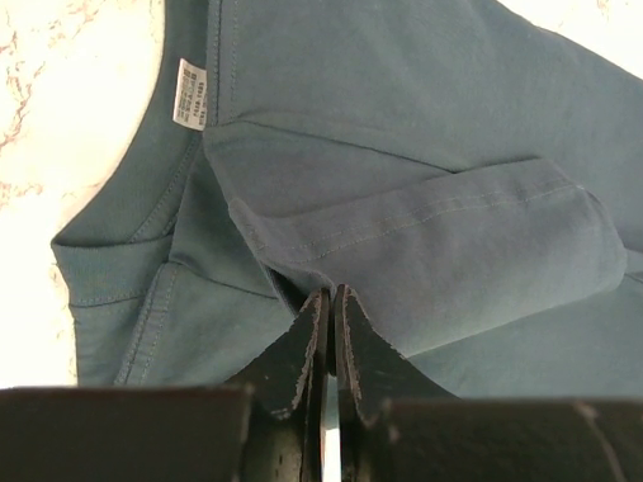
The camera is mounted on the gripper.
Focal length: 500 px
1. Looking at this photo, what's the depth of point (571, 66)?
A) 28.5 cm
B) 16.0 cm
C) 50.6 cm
A
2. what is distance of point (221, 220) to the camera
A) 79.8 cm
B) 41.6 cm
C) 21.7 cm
C
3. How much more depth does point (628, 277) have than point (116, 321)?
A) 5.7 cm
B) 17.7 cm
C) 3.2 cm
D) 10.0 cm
D
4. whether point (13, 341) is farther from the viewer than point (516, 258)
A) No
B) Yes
A
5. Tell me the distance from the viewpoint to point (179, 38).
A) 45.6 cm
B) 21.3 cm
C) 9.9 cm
B
